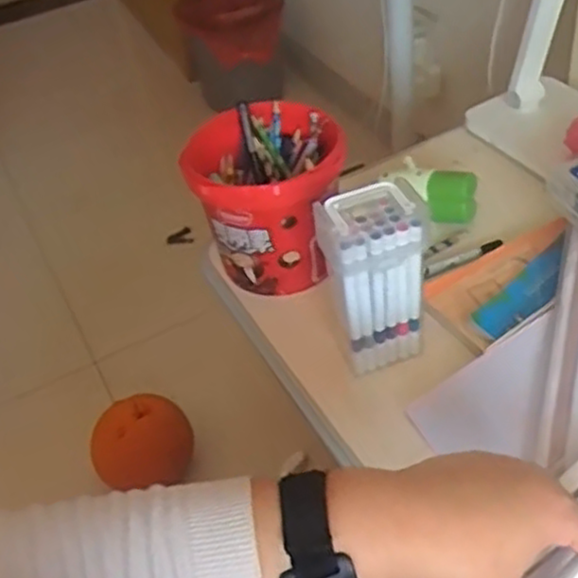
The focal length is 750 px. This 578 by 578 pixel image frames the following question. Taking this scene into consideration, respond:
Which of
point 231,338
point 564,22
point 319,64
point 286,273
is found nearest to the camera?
point 286,273

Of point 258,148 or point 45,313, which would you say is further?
point 45,313

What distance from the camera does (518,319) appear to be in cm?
59.3

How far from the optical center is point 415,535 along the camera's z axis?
1.200 ft

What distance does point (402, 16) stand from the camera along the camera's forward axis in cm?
107.2

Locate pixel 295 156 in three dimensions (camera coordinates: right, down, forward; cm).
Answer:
(0.6, -12.1, 68.6)

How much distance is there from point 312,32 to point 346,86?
0.180m

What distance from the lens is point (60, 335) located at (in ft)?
5.058

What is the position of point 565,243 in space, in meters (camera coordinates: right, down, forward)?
(0.228, -0.038, 0.613)

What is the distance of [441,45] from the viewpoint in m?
1.364

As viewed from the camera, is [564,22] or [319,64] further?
[319,64]

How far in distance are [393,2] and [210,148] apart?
0.520 metres

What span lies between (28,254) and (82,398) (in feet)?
1.288

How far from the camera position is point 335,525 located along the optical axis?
0.361 m

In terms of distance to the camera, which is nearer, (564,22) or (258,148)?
(258,148)

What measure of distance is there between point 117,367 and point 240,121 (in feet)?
3.105

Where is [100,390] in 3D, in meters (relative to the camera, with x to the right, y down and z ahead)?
(-0.370, 0.199, 1.508)

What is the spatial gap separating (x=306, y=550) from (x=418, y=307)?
0.872 feet

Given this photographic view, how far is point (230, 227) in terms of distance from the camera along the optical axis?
2.117 ft

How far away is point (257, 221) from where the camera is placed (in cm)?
62.0

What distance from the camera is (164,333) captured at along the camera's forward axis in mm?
1524

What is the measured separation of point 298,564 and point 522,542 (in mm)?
115

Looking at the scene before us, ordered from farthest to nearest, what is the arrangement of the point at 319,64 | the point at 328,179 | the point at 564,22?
the point at 319,64, the point at 564,22, the point at 328,179
